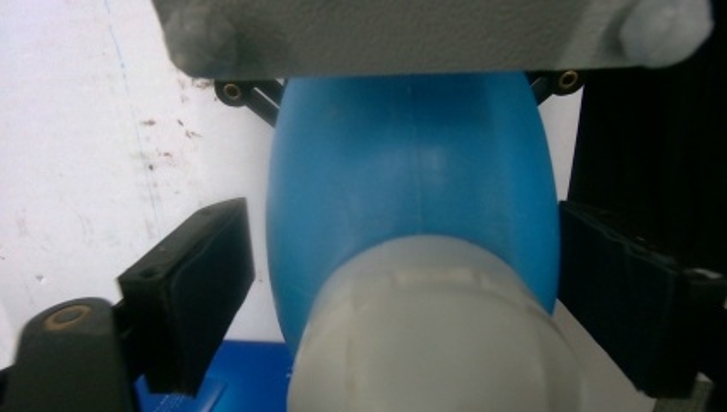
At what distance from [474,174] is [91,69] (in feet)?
0.934

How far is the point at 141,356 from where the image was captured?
2.69 inches

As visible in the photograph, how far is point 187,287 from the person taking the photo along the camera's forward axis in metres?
0.072

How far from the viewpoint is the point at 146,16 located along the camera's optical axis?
0.236 m

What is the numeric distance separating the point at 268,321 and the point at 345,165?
262mm

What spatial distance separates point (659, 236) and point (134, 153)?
1.532 ft

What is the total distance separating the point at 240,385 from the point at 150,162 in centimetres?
17.2

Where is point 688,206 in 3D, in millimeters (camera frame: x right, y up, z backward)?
(298, 0, -339)

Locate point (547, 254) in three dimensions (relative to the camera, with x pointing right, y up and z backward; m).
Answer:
(0.038, -0.010, -0.076)

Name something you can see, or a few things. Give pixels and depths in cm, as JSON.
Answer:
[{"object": "pale cap", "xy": [429, 335], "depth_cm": 5.1}]

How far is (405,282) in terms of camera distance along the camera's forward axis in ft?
0.187

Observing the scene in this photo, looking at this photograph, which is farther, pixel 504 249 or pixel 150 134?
pixel 150 134

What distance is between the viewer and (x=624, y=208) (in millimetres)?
360

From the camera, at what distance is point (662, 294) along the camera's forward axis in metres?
0.065

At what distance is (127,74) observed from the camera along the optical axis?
9.76 inches

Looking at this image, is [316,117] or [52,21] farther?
[52,21]

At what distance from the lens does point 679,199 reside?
0.339 meters

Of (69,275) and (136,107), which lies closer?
(136,107)
